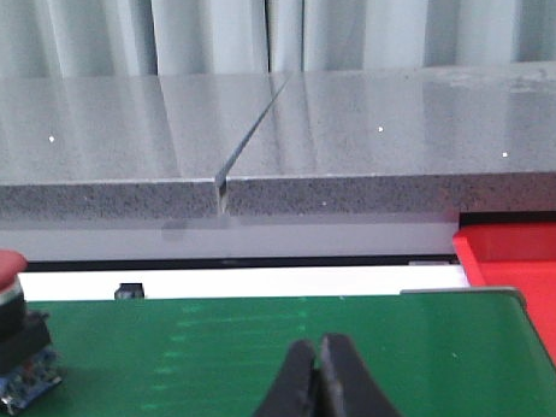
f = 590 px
I'm trying to figure out how much farther back pixel column 341, row 18 is than pixel column 71, row 242. Any idea? No need to be exact. approx. 51 cm
In this picture, how far from the camera is pixel column 167, row 309? No need to be exact. approx. 39 cm
Estimate how far from the lens pixel column 527, row 215 is. No need to be exact. approx. 53 cm
